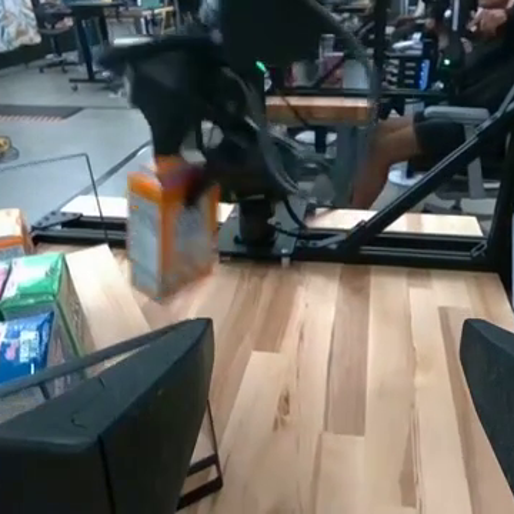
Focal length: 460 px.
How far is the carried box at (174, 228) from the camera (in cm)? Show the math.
Real span ≈ 8.1 cm
Edges: (127, 228), (216, 228)
Apparent span = 216 − 127 = 89 px
Depth = focal length × real span / apparent span = 460 × 8.1 / 89 = 41.9 cm
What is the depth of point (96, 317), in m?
0.521
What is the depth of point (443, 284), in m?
0.657
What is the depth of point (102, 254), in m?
0.639
